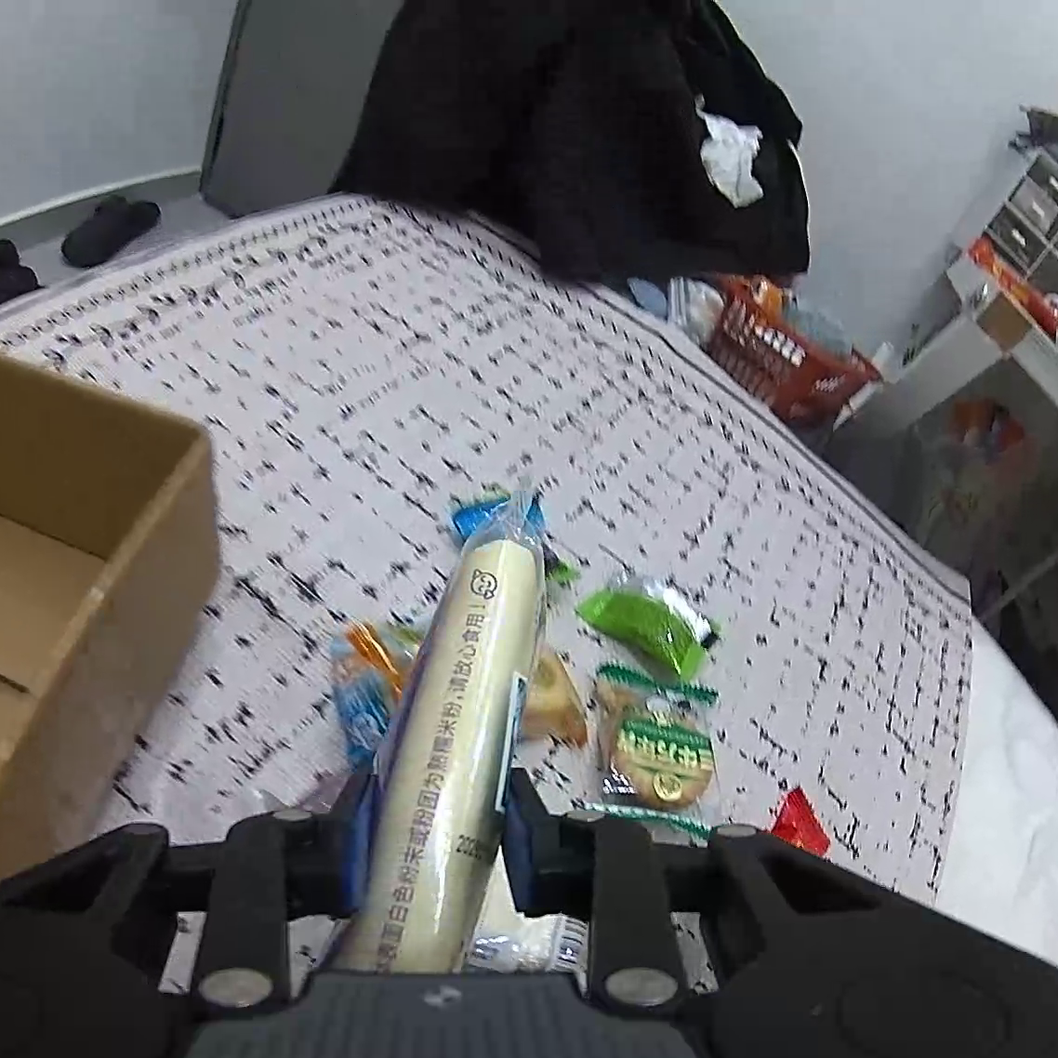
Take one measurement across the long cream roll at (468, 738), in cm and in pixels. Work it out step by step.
Actual size ≈ 2.3 cm
Edges: (397, 720), (510, 749)
Size in pixels = √((510 − 397)² + (749 − 720)²) = 117 px
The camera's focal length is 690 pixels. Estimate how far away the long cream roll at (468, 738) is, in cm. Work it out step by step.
Depth = focal length × actual size ÷ size in pixels = 690 × 2.3 ÷ 117 = 13.6 cm
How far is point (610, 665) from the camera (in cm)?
30.5
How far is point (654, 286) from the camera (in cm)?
56.6
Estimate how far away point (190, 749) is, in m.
0.25
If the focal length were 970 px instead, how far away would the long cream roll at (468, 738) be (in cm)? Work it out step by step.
Depth = focal length × actual size ÷ size in pixels = 970 × 2.3 ÷ 117 = 19.1 cm
